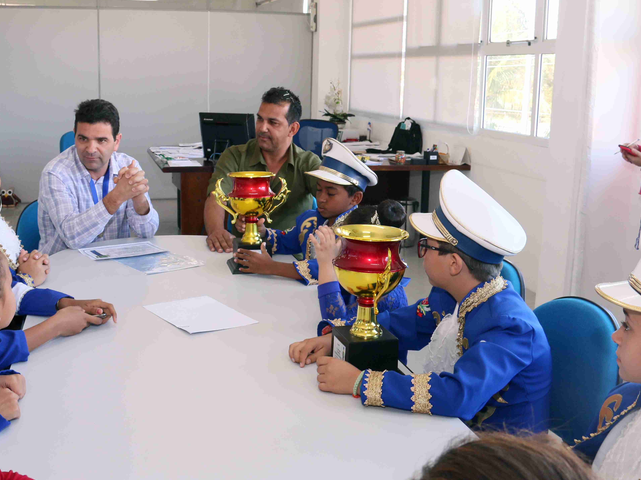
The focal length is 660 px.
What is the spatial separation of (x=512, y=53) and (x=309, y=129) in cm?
171

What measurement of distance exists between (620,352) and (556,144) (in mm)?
2721

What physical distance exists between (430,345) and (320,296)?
32 cm

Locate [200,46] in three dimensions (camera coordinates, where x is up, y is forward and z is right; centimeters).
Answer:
(217, 738, -134)

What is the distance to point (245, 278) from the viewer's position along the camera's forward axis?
2.28m

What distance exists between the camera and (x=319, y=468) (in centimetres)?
116

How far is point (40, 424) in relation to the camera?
127cm

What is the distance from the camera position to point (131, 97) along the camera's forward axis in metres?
7.28

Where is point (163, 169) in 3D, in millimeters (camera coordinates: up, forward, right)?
(513, 4785, -1147)

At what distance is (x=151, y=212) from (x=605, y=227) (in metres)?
2.40

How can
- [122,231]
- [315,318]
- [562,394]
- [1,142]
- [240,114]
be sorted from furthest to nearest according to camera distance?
[1,142] → [240,114] → [122,231] → [315,318] → [562,394]

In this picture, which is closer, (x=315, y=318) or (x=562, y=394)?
(x=562, y=394)

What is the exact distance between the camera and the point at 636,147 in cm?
337

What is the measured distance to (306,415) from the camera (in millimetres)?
1348

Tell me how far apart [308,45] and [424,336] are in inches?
253

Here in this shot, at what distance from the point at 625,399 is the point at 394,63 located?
543 cm

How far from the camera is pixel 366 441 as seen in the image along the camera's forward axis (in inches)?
49.6

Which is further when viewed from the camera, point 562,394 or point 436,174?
point 436,174

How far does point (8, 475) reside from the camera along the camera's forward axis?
1.01m

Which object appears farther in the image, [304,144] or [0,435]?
[304,144]

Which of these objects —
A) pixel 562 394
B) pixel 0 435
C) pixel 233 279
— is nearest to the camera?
pixel 0 435

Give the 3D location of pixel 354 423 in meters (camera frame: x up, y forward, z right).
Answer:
(-0.36, 1.32, 0.07)

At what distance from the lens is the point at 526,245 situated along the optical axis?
15.1 ft
